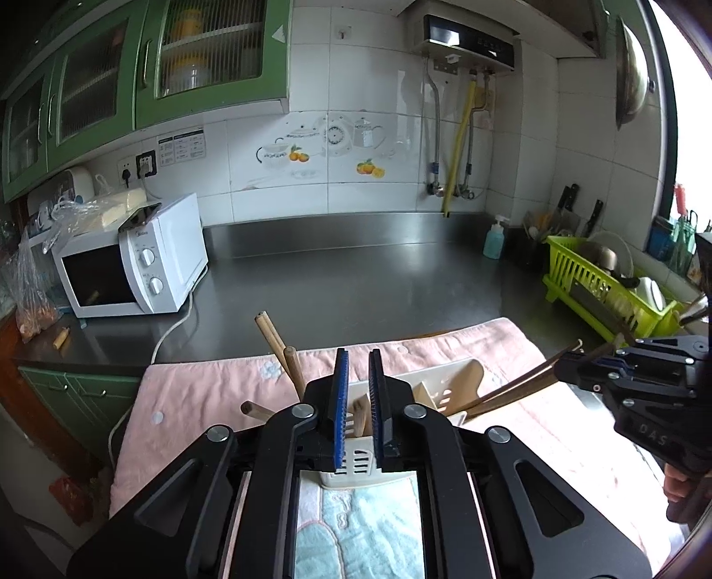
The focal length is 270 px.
<question>Determine the distance from the green dish rack at (592, 275) to the white slotted caddy at (444, 369).</question>
<answer>Around 56.9 centimeters, point to point.</answer>
<question>How far from the camera would you say the green dish rack at (592, 275) is?</question>
<answer>I'd say 51.3 centimeters.</answer>
<question>checking depth order, the white slotted caddy at (444, 369) or the white microwave at (134, 272) nearer the camera?</question>
<answer>The white slotted caddy is closer to the camera.</answer>
<question>How far back from the lens is the soap bottle at (492, 241)?</question>
<answer>It's about 92.6 centimeters away.</answer>
<question>Quick one: how much further out is the steel counter at (356, 285) than the pink cloth at (199, 400)?</question>
<answer>The steel counter at (356, 285) sits 37.2 centimeters further back.</answer>
<question>Checking: how far is the point at (162, 450) from my camera right now?</question>
<answer>It's about 27.6 centimeters away.</answer>
<question>From the camera, how far is the point at (576, 173)?</question>
<answer>Estimated at 74.2 centimeters.</answer>
